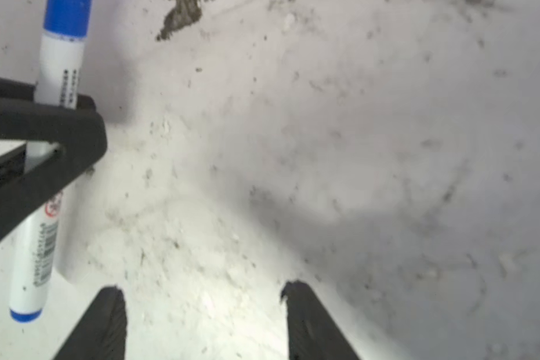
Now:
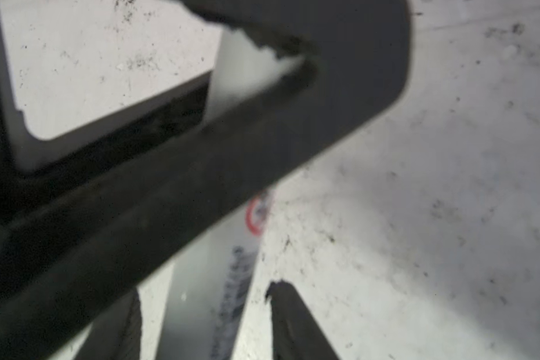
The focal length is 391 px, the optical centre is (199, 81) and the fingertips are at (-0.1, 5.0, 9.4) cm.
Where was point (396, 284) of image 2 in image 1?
[232, 281]
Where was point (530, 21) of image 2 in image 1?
out of view
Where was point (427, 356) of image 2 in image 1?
[267, 349]
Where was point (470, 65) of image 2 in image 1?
[260, 42]
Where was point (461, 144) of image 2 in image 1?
[263, 124]
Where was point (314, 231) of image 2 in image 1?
[161, 240]
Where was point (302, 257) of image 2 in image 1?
[156, 268]
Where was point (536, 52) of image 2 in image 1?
[309, 17]
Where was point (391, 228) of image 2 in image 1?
[220, 223]
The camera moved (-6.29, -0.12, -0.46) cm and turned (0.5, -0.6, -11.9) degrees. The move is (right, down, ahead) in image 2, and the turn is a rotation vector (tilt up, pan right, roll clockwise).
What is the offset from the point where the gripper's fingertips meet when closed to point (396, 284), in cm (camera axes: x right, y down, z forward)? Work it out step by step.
In image 1: (232, 281)
Lens distortion: small
With the camera's turn undone = (232, 281) rotated by (-0.5, 0.6, 11.9) degrees = (194, 288)
Disparity in x = 194 - 396 = -202 px
Pixels from centre = 194 - 199 = -5 px
Depth = (focal length × move right - pixels from centre × move ahead) / disparity = (391 × (-6.29) - (-5) × (-0.46)) / (-202) = (-2459.39 - 2.3) / (-202) = -2461.69 / (-202) = 12.2 cm
Right of the camera ≈ 6.2 cm
Down from the camera ≈ 6.0 cm
From the fingertips = (right, down, depth) - fingertips = (6.2, 6.0, 12.2) - (-0.1, 5.0, 9.4) = (6.3, 1.0, 2.8) cm
Between the fingers? no
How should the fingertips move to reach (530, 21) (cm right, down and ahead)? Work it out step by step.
In image 1: out of view, so can't triangulate
Depth ≈ 11.4 cm
Right of the camera ≈ 9.7 cm
Down from the camera ≈ -1.6 cm
From the fingertips = (right, down, depth) - fingertips = (9.7, -1.6, 11.4) - (-0.1, 5.0, 9.4) = (9.8, -6.6, 2.0) cm
Between the fingers? no
